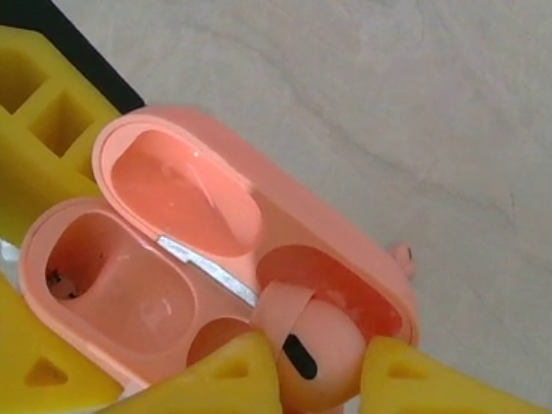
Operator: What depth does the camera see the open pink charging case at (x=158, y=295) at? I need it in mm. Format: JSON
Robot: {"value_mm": 100}
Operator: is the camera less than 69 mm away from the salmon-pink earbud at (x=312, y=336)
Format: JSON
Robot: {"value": false}
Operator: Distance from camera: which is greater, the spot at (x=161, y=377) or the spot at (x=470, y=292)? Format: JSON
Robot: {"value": "spot at (x=470, y=292)"}
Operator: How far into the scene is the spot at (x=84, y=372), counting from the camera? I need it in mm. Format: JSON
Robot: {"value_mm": 100}
